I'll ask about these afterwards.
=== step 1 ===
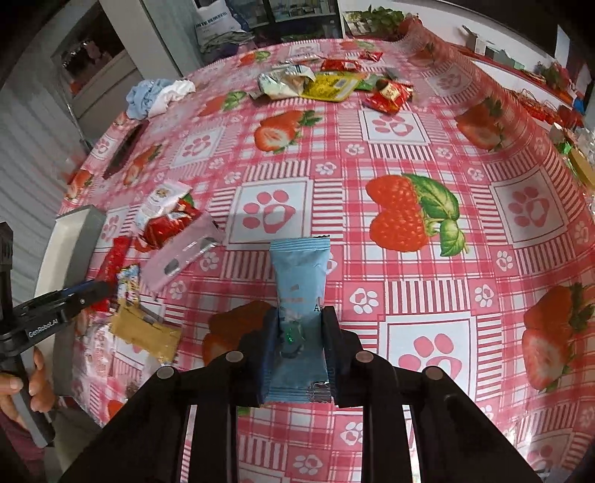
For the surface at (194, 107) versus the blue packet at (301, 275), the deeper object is the surface at (194, 107).
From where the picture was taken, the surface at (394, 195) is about 18 cm away.
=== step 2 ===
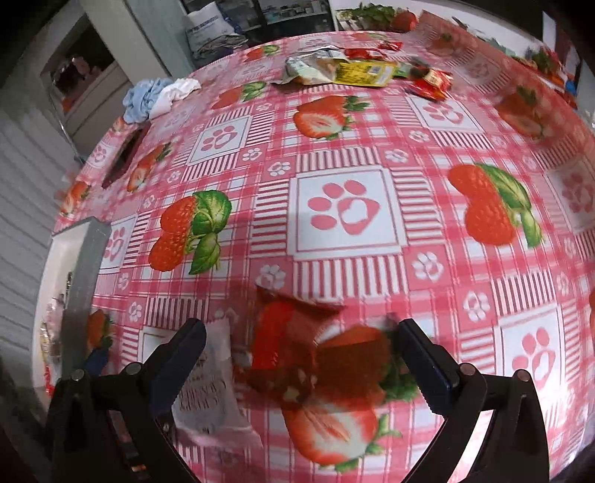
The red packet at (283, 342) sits 12 cm from the camera.
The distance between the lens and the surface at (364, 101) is 20 cm.
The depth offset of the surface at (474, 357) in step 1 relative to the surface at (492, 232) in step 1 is -3 cm.
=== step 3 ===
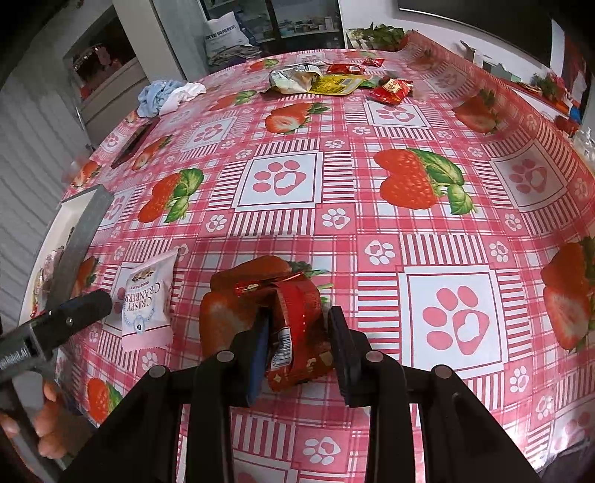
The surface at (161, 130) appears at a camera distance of 35 cm.
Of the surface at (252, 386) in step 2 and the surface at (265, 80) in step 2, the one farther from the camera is the surface at (265, 80) in step 2.
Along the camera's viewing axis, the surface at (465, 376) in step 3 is 9 cm out.
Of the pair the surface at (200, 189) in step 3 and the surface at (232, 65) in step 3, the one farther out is the surface at (232, 65) in step 3.
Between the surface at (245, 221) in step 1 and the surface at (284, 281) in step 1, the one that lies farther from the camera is the surface at (245, 221) in step 1.
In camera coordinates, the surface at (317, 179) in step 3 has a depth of 18 cm.
